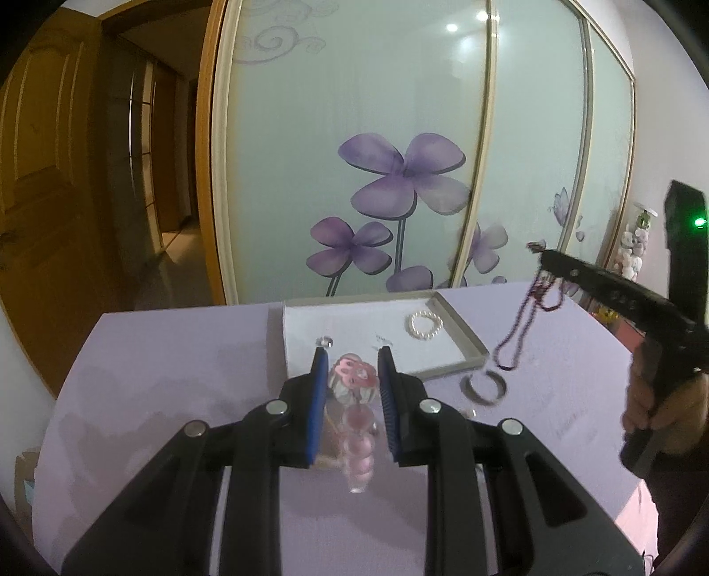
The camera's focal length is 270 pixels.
**Question:** depth check: pixel (499, 209) vs pixel (364, 142), which is farther
Tell me briefly.
**Answer:** Pixel (499, 209) lies farther out.

**Question:** how far away is pixel (457, 247) from the camera in this shot
No need to be exact. Tell me briefly.
**Answer:** The depth is 96 centimetres.

**Question:** How far does the camera sit from pixel (552, 121)? No need to be exact. Tell me briefly.
**Answer:** I'd say 78 centimetres.

